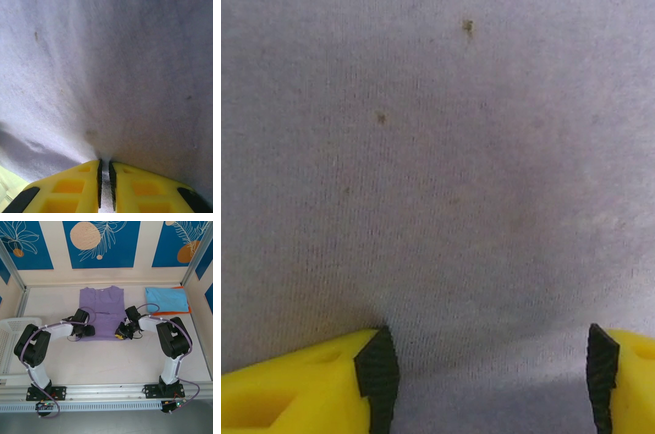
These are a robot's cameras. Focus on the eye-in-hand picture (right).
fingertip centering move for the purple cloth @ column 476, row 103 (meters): left by 0.002; up by 0.044
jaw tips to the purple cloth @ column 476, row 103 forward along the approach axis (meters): 0.020
